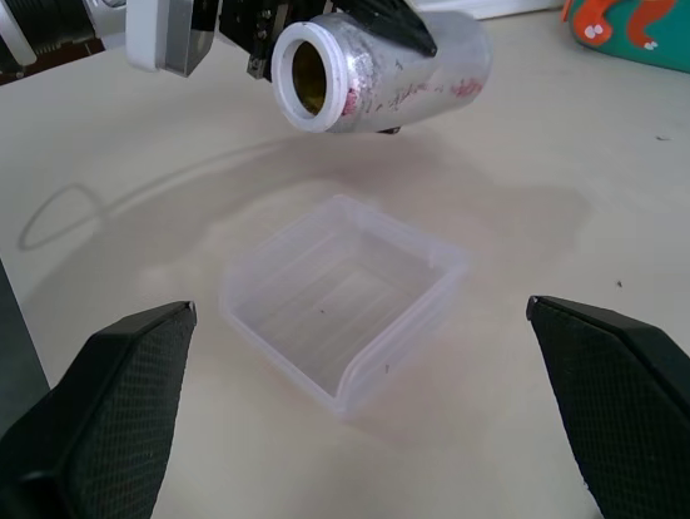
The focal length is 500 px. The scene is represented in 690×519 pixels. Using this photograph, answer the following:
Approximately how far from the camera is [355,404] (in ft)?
0.817

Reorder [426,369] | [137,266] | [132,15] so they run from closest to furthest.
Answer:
[132,15] < [426,369] < [137,266]

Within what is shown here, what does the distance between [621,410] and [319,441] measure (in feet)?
0.607

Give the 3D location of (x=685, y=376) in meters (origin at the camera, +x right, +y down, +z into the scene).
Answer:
(0.046, 0.016, 0.067)

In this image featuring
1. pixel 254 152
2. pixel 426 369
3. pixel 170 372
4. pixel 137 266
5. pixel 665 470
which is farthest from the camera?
pixel 254 152

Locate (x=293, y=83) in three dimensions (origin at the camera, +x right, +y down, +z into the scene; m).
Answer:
(-0.024, -0.081, 0.231)

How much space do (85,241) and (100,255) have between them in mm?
26

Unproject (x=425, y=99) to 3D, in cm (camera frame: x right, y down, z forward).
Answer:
(4.0, -8.0, 25.1)

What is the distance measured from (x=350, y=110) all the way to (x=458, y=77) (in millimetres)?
76

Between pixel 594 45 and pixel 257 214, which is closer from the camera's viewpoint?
pixel 257 214

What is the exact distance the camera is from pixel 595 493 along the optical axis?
0.079m

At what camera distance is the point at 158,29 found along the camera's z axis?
0.707 ft

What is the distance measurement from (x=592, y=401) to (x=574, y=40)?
0.586m

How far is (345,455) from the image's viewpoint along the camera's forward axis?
232 mm

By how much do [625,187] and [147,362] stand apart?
378 mm

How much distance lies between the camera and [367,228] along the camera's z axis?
13.89 inches

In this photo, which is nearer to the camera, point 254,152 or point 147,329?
point 147,329

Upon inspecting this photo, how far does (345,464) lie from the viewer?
228 millimetres

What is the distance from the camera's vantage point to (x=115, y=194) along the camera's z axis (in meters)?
0.418

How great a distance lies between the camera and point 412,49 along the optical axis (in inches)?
9.16

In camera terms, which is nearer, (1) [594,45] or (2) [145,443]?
(2) [145,443]

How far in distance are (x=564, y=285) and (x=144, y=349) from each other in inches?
10.89

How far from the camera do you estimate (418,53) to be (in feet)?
0.774
